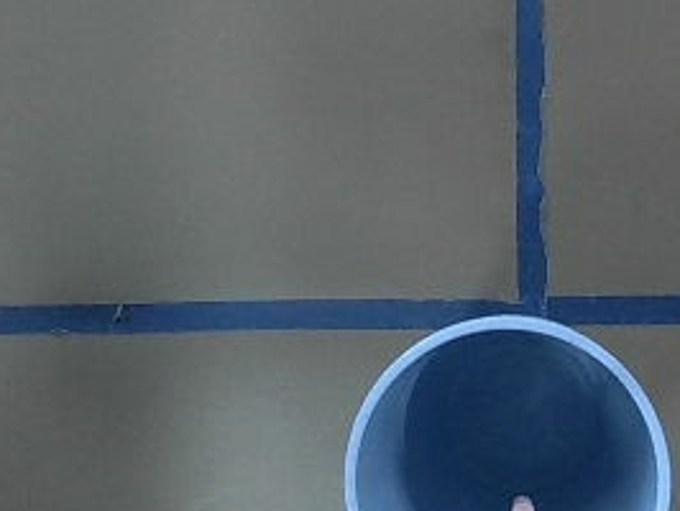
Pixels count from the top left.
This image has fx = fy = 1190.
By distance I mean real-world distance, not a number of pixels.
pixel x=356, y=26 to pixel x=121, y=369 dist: 14 centimetres.
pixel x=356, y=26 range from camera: 40 centimetres.
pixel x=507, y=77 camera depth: 39 centimetres.
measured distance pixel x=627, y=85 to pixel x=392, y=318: 11 centimetres.
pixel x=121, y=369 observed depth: 41 centimetres.
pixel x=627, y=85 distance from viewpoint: 38 centimetres.
